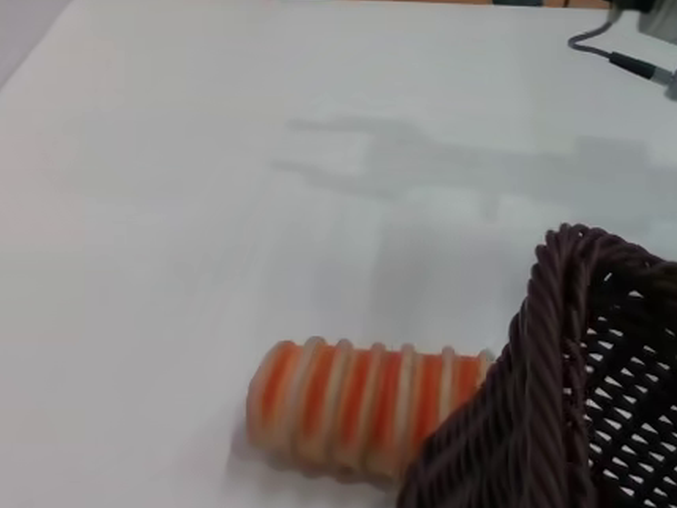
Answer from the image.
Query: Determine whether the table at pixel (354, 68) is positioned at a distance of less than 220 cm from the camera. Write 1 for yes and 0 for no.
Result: 1
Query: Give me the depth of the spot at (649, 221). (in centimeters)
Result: 68.6 cm
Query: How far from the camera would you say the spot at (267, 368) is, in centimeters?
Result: 52.0 cm
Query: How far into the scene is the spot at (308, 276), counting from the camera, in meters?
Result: 0.645 m
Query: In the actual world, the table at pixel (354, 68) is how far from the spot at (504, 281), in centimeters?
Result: 31.5 cm
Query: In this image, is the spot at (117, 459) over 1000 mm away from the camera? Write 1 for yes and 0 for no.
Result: 0
